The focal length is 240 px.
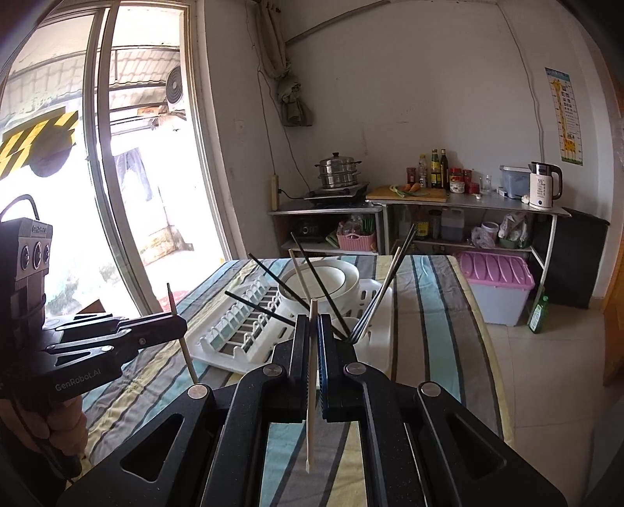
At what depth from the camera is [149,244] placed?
314.2 centimetres

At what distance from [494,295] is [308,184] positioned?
1.531m

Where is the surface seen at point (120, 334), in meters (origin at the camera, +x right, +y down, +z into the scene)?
(-0.122, 0.047, 0.114)

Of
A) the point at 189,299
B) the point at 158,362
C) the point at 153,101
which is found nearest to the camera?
the point at 158,362

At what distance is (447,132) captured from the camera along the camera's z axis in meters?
1.191

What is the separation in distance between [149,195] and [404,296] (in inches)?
112.24

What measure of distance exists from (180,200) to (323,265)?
2985mm

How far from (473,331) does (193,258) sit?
10.855ft

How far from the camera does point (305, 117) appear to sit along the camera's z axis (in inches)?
62.02

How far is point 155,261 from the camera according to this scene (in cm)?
322.4

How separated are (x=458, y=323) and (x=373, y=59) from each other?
67.84 inches

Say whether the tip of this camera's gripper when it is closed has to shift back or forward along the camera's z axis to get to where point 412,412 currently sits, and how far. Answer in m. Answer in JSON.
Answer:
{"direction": "back", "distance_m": 0.070}

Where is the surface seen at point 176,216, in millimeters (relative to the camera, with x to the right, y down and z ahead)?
(-1904, -642, 3005)

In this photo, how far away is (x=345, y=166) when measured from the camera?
4.489ft

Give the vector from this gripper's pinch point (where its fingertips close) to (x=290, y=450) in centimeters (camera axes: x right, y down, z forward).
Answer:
(-2.5, 19.4, 9.6)

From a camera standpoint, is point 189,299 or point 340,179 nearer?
point 189,299

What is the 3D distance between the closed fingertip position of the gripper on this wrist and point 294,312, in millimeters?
291

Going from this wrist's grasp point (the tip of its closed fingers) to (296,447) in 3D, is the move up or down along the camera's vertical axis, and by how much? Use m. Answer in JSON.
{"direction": "down", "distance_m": 0.191}

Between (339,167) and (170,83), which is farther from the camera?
(170,83)

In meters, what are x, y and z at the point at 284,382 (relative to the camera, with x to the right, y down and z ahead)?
(-0.009, 0.041, 0.074)

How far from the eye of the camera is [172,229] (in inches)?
131.87

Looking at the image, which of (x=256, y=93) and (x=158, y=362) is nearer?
(x=158, y=362)

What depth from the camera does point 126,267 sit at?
35.13 inches

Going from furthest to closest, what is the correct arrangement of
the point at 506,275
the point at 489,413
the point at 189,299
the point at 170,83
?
1. the point at 170,83
2. the point at 506,275
3. the point at 189,299
4. the point at 489,413

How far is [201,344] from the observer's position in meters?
0.395

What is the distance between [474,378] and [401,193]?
1046mm

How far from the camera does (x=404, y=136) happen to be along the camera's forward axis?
135.6 centimetres
